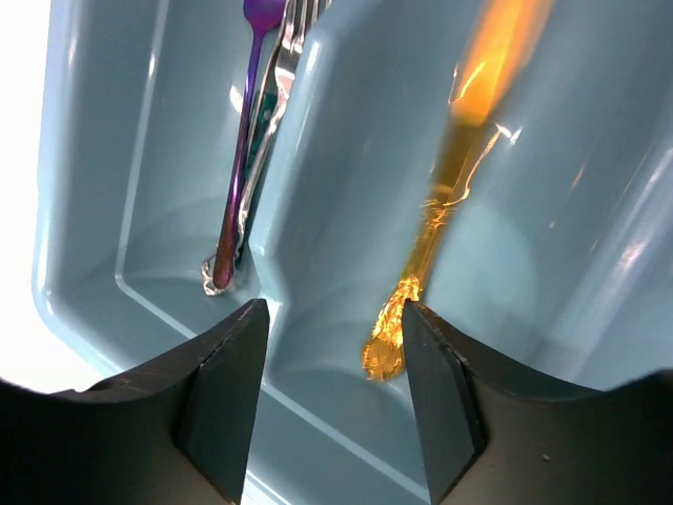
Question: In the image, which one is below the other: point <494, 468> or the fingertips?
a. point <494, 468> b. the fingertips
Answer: a

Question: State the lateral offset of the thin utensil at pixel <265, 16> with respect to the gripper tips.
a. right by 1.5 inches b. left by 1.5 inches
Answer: b

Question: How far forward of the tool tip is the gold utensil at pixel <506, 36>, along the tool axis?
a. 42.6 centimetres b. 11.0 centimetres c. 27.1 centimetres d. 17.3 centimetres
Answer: b

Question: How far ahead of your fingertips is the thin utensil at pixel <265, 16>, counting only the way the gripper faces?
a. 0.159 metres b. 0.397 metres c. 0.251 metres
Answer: a

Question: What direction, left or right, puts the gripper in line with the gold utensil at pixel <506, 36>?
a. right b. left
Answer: a

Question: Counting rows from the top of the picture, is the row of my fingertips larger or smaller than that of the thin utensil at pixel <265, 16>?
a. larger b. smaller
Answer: a

